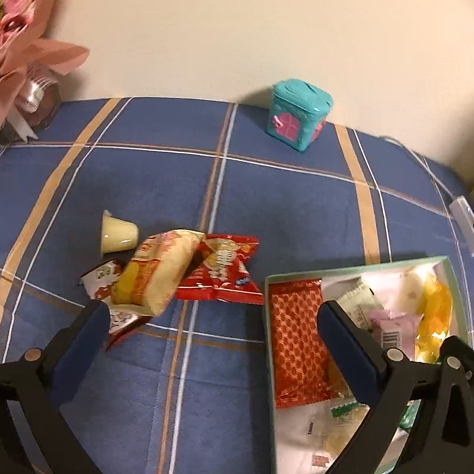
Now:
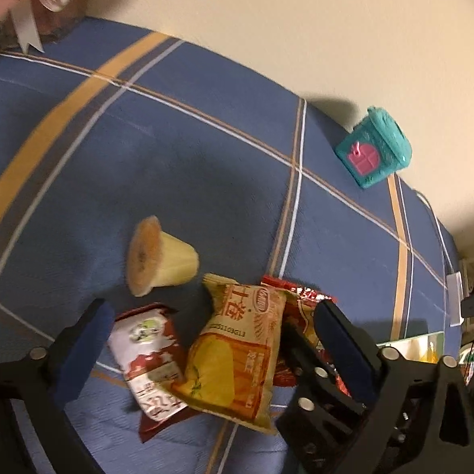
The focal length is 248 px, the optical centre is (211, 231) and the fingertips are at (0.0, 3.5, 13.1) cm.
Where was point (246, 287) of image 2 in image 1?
[156, 234]
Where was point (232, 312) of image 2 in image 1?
[144, 247]
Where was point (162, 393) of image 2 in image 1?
[114, 312]
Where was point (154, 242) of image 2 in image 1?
[102, 221]
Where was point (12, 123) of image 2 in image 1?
[27, 189]
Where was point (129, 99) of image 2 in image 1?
[96, 152]
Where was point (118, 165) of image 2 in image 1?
[93, 193]
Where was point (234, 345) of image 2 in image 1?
[140, 263]
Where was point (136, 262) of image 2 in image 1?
[100, 239]
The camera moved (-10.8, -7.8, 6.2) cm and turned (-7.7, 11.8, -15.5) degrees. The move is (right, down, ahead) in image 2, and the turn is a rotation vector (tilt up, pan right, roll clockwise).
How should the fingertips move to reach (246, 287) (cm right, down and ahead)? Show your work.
Same point in image 1: (156, 234)
Lens distortion: small
Corrected for the turn = (156, 234) rotated by (7.7, -11.8, 15.5) degrees = (105, 176)
Disparity in x = 105 - 246 = -141 px
Pixels from centre = 105 - 211 = -106 px
Depth = (focal length * move right - pixels from centre * move ahead) / disparity = (248 * (-10.8) - (-106) * 6.2) / (-141) = (-2678.4 - (-657.2)) / (-141) = -2021.2 / (-141) = 14.3 cm
Right of the camera = (x - centre x) * depth / focal length = (246 - 211) * 14.3 / 248 = 2.0 cm
Down from the camera = (y - centre y) * depth / focal length = (287 - 231) * 14.3 / 248 = 3.2 cm
Offset = (right, down, depth) - fingertips = (2.0, 3.2, 14.3) - (0.0, 3.5, 13.1) = (2.0, -0.3, 1.2) cm
Between the fingers? maybe
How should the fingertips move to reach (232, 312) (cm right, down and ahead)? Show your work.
Same point in image 1: (144, 247)
Lens distortion: small
Corrected for the turn = (144, 247) rotated by (7.7, -11.8, 15.5) degrees = (88, 186)
Disparity in x = 88 - 232 = -144 px
Pixels from centre = 88 - 211 = -123 px
Depth = (focal length * move right - pixels from centre * move ahead) / disparity = (248 * (-10.8) - (-123) * 6.2) / (-144) = (-2678.4 - (-762.6)) / (-144) = -1915.8 / (-144) = 13.3 cm
Right of the camera: about 1.2 cm
Down from the camera: about 4.5 cm
Offset = (right, down, depth) - fingertips = (1.2, 4.5, 13.3) - (0.0, 3.5, 13.1) = (1.2, 1.0, 0.2) cm
Between the fingers? maybe
